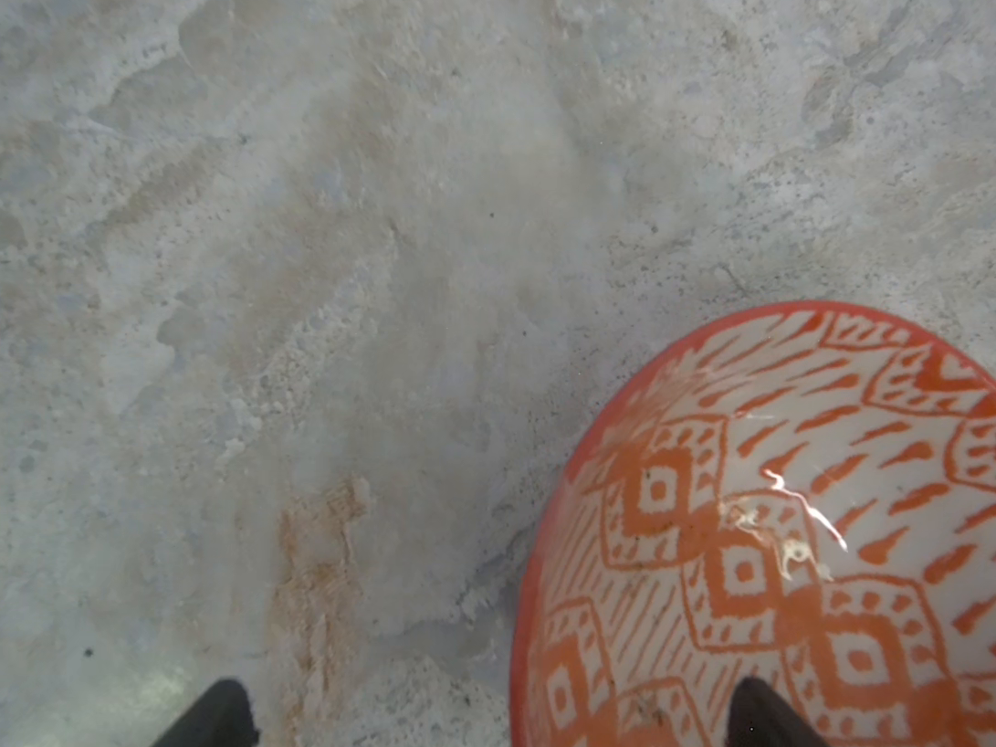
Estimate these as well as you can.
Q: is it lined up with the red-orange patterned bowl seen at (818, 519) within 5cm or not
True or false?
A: False.
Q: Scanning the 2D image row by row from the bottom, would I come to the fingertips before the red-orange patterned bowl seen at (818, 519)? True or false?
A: True.
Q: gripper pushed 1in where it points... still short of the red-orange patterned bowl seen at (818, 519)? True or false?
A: True.
